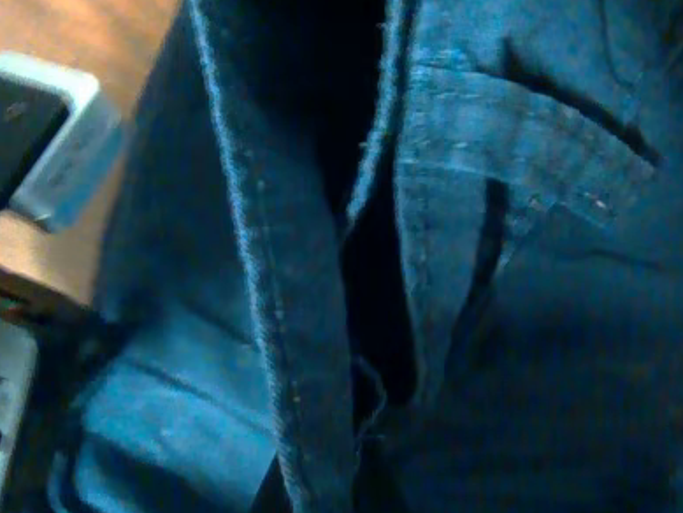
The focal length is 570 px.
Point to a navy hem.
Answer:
[299,327]

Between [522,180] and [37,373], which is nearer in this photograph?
[37,373]

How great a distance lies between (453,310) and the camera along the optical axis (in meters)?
0.207

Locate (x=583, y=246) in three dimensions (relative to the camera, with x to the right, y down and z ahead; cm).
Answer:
(8.6, -0.3, 20.4)

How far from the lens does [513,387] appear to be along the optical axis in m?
0.206

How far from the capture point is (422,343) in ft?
0.674

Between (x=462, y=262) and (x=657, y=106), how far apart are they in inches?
3.39

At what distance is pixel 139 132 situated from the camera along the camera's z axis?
235mm

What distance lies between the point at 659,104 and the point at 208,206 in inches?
6.68

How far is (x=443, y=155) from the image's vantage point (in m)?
0.199

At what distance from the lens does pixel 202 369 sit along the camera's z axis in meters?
0.226

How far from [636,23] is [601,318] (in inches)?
4.07

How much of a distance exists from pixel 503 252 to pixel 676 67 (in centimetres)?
8.6

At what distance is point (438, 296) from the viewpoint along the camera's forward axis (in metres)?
0.205

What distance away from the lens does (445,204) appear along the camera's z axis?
20.1 centimetres

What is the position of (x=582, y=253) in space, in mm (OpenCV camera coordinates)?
(85, -1, 204)

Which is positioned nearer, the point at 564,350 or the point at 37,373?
the point at 37,373

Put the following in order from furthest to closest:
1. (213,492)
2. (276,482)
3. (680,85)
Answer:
1. (213,492)
2. (680,85)
3. (276,482)
